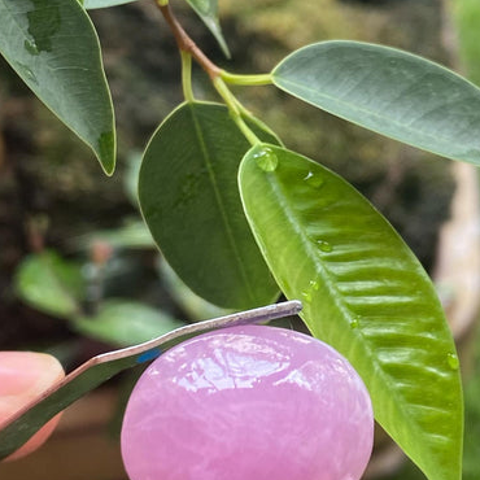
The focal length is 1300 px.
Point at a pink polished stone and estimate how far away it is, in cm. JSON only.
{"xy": [248, 432], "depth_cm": 9.9}
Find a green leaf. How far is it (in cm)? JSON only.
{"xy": [363, 309], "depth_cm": 10.7}
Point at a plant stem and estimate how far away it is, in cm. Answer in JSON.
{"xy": [188, 42], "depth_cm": 11.6}
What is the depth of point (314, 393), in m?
0.100
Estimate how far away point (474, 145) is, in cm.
11.0
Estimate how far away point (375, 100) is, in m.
0.114
